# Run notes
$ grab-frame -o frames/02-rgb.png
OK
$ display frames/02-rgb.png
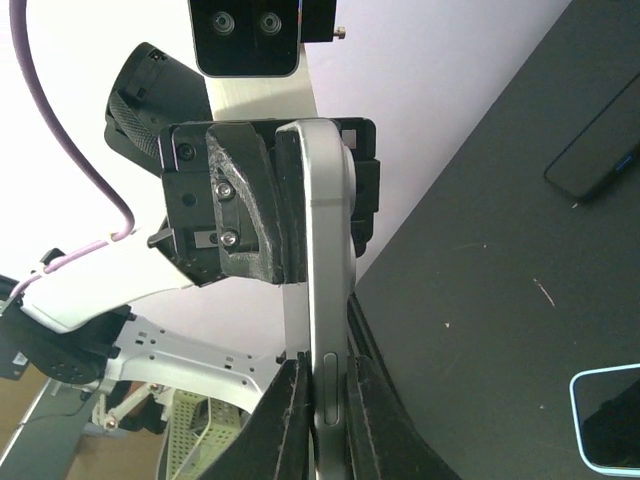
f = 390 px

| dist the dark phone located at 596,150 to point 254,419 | 48.9 cm |
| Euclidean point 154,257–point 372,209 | 19.5 cm |
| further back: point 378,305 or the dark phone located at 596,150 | Point 378,305 |
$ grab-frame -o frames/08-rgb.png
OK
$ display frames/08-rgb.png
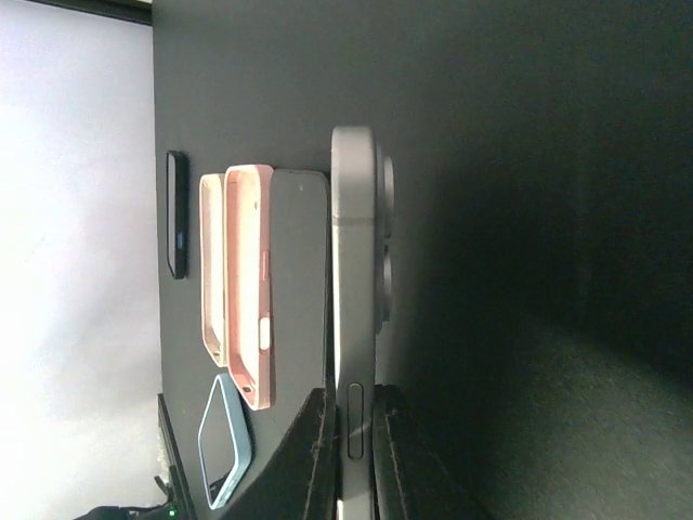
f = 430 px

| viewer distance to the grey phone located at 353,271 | 7.4 cm |
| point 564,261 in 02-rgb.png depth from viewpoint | 40.1 cm |
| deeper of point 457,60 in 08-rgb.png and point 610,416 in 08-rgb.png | Point 457,60 in 08-rgb.png |
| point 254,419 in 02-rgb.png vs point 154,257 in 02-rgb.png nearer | Point 254,419 in 02-rgb.png |
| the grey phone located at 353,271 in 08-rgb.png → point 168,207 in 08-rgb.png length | 52.3 cm |
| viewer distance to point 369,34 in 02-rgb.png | 62.0 cm |
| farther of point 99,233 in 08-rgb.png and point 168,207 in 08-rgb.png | Point 99,233 in 08-rgb.png |
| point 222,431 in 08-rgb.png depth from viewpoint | 34.5 cm |
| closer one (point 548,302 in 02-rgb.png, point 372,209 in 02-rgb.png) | Point 372,209 in 02-rgb.png |
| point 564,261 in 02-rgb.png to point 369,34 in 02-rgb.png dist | 44.7 cm |
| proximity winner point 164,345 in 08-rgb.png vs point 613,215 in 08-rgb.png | Point 613,215 in 08-rgb.png |
